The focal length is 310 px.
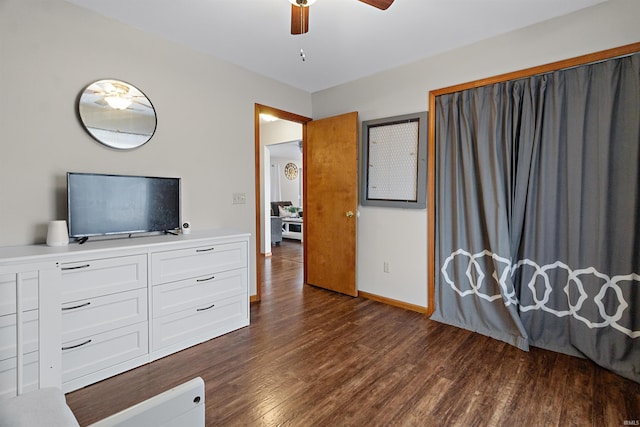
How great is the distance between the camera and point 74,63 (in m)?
2.20

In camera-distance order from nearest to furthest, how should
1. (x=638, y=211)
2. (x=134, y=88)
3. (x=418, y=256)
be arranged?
(x=638, y=211)
(x=134, y=88)
(x=418, y=256)

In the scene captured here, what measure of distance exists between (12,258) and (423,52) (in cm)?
334

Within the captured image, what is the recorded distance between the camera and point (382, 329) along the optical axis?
8.97ft

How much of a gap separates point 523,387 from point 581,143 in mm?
1678

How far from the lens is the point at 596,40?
215 cm

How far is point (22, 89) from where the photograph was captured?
2000 mm

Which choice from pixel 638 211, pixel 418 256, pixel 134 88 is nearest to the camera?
pixel 638 211

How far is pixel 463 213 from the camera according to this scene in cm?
278

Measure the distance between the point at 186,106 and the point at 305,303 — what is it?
2.27 m

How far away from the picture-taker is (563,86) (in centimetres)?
226

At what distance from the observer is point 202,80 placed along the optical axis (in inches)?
115

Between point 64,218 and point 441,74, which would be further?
point 441,74

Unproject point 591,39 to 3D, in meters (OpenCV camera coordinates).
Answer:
(1.89, -1.21, 2.17)

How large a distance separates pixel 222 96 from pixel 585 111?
299 cm

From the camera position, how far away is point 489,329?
260 centimetres

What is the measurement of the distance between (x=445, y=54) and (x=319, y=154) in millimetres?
1673

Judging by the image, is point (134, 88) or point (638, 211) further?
point (134, 88)

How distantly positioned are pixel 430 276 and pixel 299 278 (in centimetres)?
192

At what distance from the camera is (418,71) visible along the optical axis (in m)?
3.06

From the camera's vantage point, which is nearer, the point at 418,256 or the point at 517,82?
the point at 517,82

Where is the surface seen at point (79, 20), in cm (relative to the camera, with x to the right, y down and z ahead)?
(-171, -137, 221)

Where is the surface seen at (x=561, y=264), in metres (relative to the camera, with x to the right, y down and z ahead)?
(1.79, 0.38, 2.30)
